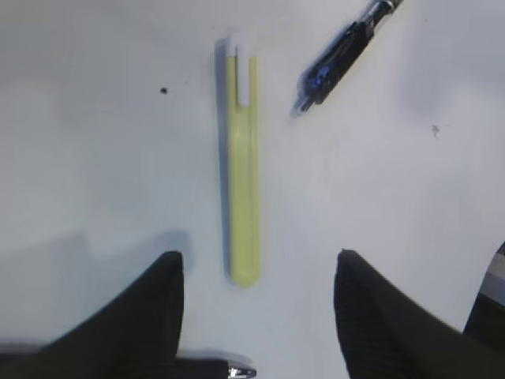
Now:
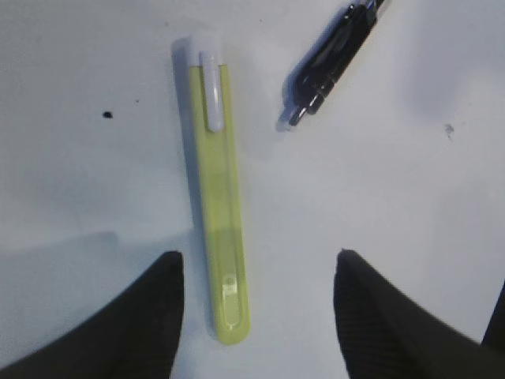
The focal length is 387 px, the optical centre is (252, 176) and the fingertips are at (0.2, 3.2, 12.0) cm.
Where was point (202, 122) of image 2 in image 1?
[233, 99]
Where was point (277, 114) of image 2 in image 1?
[292, 102]
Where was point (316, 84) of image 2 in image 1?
[324, 79]
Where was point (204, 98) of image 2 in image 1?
[237, 80]
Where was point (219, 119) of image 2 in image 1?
[247, 98]
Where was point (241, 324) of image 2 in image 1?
[253, 271]
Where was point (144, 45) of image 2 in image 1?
[195, 40]
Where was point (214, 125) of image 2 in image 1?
[242, 100]
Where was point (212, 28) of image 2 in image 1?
[246, 30]
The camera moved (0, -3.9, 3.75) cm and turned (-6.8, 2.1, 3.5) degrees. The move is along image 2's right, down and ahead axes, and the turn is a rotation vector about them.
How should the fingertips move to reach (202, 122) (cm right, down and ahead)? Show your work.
Same point in image 1: (233, 99)
Lens distortion: small
With the camera's turn undone = (233, 99) rotated by (6.8, -2.1, -3.5) degrees = (212, 51)
Parallax in y = 51 − 122 = -71 px
Pixels from centre = 51 − 176 = -125 px
Depth = (focal length × move down − pixels from centre × move ahead) ÷ parallax = (387 × (-3.9) − (-125) × 3.75) ÷ (-71) = (-1509.3 − (-468.75)) ÷ (-71) = -1040.55 ÷ (-71) = 14.7 cm
Right of the camera = (x − centre x) × depth ÷ focal length = (202 − 252) × 14.7 ÷ 387 = -1.9 cm
Down from the camera = (y − centre y) × depth ÷ focal length = (122 − 176) × 14.7 ÷ 387 = -2.1 cm
Offset = (right, down, depth) − fingertips = (-1.9, -2.1, 14.7) − (0.2, 3.2, 12.0) = (-2.1, -5.3, 2.7) cm
Would closing now pinch that exact spot? no
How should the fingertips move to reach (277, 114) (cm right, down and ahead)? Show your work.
Same point in image 1: (292, 102)
Lens distortion: small
With the camera's turn undone = (292, 102) rotated by (6.8, -2.1, -3.5) degrees = (273, 51)
Parallax in y = 51 − 114 = -63 px
Pixels from centre = 51 − 176 = -125 px
Depth = (focal length × move down − pixels from centre × move ahead) ÷ parallax = (387 × (-3.9) − (-125) × 3.75) ÷ (-63) = (-1509.3 − (-468.75)) ÷ (-63) = -1040.55 ÷ (-63) = 16.5 cm
Right of the camera = (x − centre x) × depth ÷ focal length = (277 − 252) × 16.5 ÷ 387 = 1.1 cm
Down from the camera = (y − centre y) × depth ÷ focal length = (114 − 176) × 16.5 ÷ 387 = -2.6 cm
Offset = (right, down, depth) − fingertips = (1.1, -2.6, 16.5) − (0.2, 3.2, 12.0) = (0.9, -5.8, 4.5) cm
Would closing now pinch that exact spot? no
